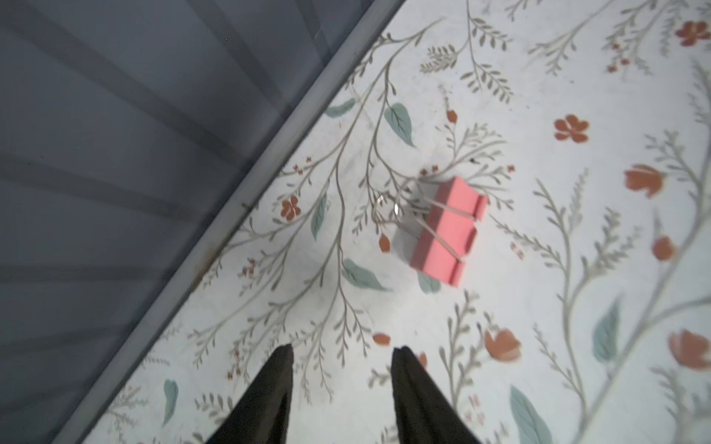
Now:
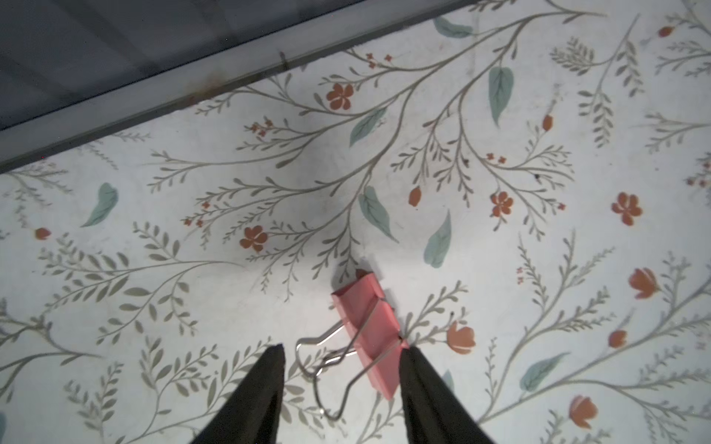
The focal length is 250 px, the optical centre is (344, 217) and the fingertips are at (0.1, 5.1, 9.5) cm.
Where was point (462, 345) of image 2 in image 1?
[508, 350]
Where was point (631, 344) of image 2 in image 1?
[684, 244]
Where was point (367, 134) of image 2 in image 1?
[322, 221]
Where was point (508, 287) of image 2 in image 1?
[514, 267]
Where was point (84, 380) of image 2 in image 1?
out of view
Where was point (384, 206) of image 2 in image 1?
[364, 267]
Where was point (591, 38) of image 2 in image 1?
[444, 38]
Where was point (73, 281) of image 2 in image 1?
out of view
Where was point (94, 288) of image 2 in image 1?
out of view
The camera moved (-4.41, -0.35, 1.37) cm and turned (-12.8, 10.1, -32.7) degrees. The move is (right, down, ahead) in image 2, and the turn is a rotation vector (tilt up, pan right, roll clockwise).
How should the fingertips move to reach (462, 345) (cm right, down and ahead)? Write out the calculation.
Same point in image 1: (508, 350)
Lens distortion: small
With the camera's turn undone = (508, 350) rotated by (12.8, -10.1, 32.7) degrees = (375, 325)
Disparity in x = 375 − 462 = -87 px
Pixels from centre = 375 − 344 = 31 px
Depth = (focal length × move right − pixels from centre × move ahead) ÷ disparity = (250 × (-4.41) − 31 × 1.37) ÷ (-87) = (-1102.5 − 42.47) ÷ (-87) = -1144.97 ÷ (-87) = 13.2 cm
Right of the camera ≈ 6.2 cm
Down from the camera ≈ 6.3 cm
From the fingertips = (right, down, depth) − fingertips = (6.2, 6.3, 13.2) − (0.1, 5.1, 9.5) = (6.1, 1.2, 3.7) cm
Between the fingers? no
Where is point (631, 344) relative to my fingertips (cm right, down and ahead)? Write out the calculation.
Same point in image 1: (684, 244)
Lens distortion: small
With the camera's turn undone = (684, 244) rotated by (12.8, -10.1, 32.7) degrees = (531, 320)
Disparity in x = 531 − 631 = -100 px
Pixels from centre = 531 − 344 = 187 px
Depth = (focal length × move right − pixels from centre × move ahead) ÷ disparity = (250 × (-4.41) − 187 × 1.37) ÷ (-100) = (-1102.5 − 256.19) ÷ (-100) = -1358.69 ÷ (-100) = 13.6 cm
Right of the camera ≈ 15.7 cm
Down from the camera ≈ 6.5 cm
From the fingertips = (right, down, depth) − fingertips = (15.7, 6.5, 13.6) − (0.1, 5.1, 9.5) = (15.6, 1.4, 4.1) cm
Between the fingers? no
